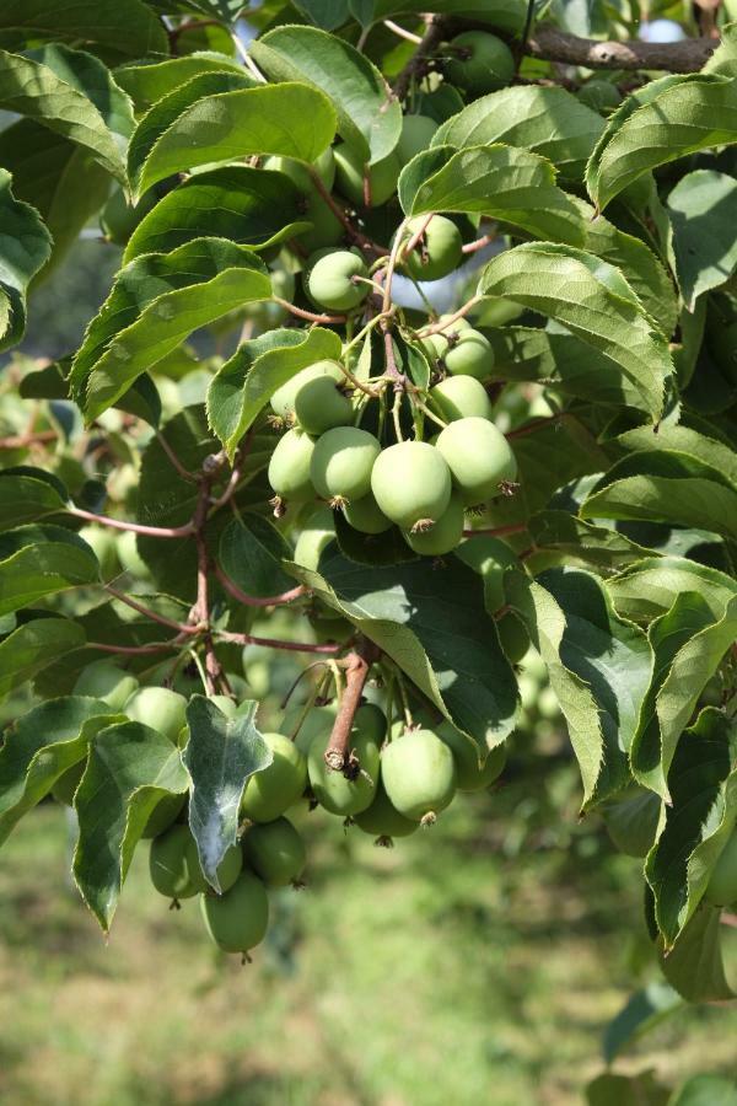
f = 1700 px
<question>Could you tell me the width of the green fruit seen at (419, 774)? Roughly is fine. Reply in plain English.</question>
<answer>I'd estimate 2 cm.</answer>
<question>Please work out how wide the pale green unripe fruit seen at (410, 483) is. Roughly is fine. Reply in plain English.</question>
<answer>The pale green unripe fruit seen at (410, 483): about 2 cm.</answer>
<question>Checking: how far is the green fruit seen at (419, 774) from the green leaf seen at (428, 635)? Roughly is fine. Reply in plain English.</question>
<answer>Around 4 cm, point to point.</answer>
<question>Depth reading at the pale green unripe fruit seen at (410, 483)? Roughly is fine. Reply in plain English.</question>
<answer>That's 47 cm.</answer>
